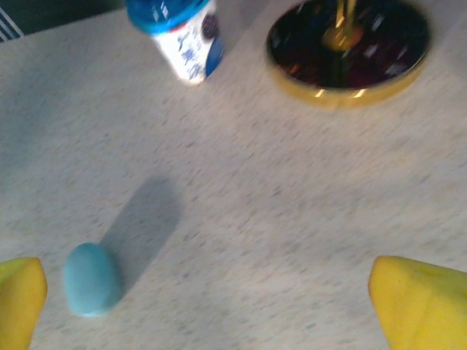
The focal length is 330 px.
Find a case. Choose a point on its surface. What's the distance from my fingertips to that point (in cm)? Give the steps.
Where the fingertips would meet: at (206, 274), depth ≈ 9.3 cm
Case: at (92, 279), depth ≈ 25.9 cm
Ahead = object depth - fingertip depth = 25.9 - 9.3 = 16.6 cm
Right of the fingertips ≈ -8.9 cm
Down from the fingertips ≈ 6.6 cm
Distance = sqrt(ahead^2 + right^2 + down^2) = sqrt(16.6^2 + (-8.9)^2 + 6.6^2) = 20.0 cm
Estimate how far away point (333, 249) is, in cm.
24.2
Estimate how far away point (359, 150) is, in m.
0.277
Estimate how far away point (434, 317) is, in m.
0.069
